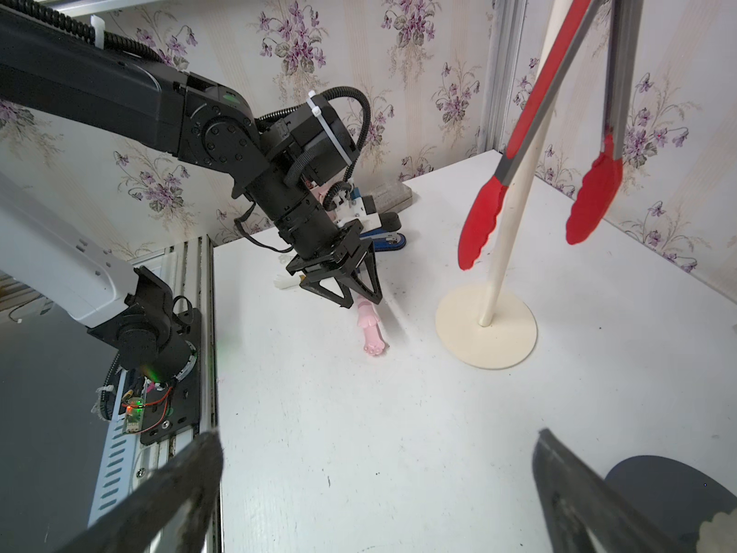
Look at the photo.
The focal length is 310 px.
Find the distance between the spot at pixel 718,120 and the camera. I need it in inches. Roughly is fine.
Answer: 16in.
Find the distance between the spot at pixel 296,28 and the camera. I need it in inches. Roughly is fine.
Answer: 21in.
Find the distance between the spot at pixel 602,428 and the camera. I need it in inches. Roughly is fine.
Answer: 14in.
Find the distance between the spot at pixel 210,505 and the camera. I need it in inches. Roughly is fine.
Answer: 4in.
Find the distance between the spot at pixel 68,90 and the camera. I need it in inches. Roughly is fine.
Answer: 9in.
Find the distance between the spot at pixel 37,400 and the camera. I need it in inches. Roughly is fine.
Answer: 18in.
